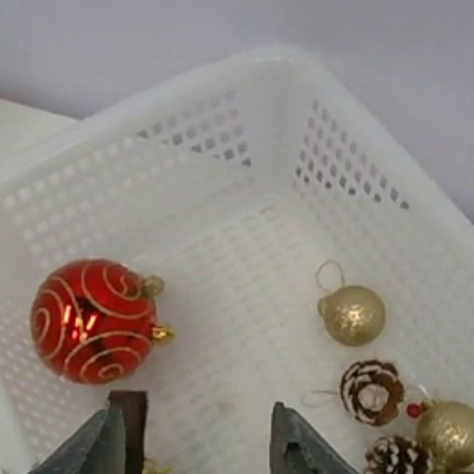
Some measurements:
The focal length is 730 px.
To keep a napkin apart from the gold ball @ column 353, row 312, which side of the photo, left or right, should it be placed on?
left
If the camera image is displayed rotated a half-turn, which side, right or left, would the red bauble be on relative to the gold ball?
right
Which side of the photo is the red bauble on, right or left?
left
